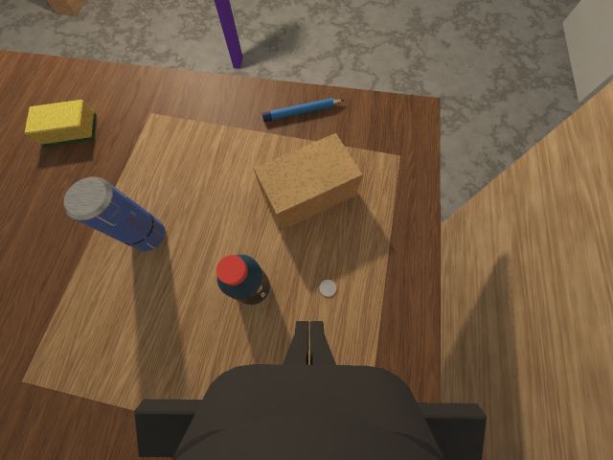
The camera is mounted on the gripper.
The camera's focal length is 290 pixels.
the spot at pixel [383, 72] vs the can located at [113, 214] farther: spot at pixel [383, 72]
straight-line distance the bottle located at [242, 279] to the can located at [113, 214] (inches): 6.6
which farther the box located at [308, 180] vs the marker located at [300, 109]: marker
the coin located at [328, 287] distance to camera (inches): 16.2
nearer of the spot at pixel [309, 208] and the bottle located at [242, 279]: bottle located at [242, 279]
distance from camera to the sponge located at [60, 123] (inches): 18.6
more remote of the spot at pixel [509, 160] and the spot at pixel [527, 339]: spot at pixel [509, 160]
